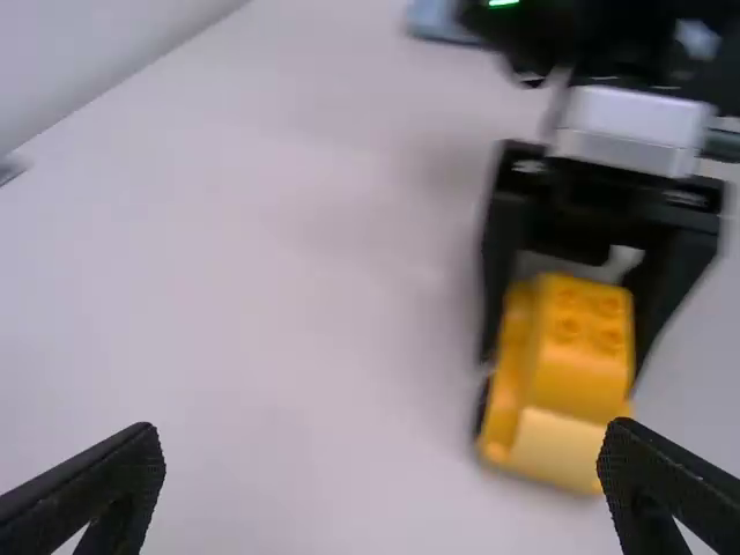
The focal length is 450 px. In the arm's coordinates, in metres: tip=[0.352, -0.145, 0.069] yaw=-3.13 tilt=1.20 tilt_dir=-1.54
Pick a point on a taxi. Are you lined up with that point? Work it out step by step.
Taxi: pixel (578, 359)
Going straight down, the gripper lands: below the image
Error right in the image ≈ 0.072 m
Error up in the image ≈ 0.055 m
Image right, in the arm's axes = (cos(yaw), sin(yaw)) = (cos(-3.13), sin(-3.13)) = (-1.000, -0.012)
Image up, in the arm's axes = (-sin(yaw), cos(yaw)) = (0.012, -1.000)
Move = error right · image right + error up · image up = 0.072 · (-1.000, -0.012) + 0.055 · (0.012, -1.000) = (-0.071, -0.056) m
Target = tip + move = (0.352, -0.145) + (-0.071, -0.056) = (0.281, -0.201) m
Length of the move = √((-0.071)² + (-0.056)²) = 0.090 m
Lined up (within 0.02 m)? 0.090 ≥ 0.02, so no
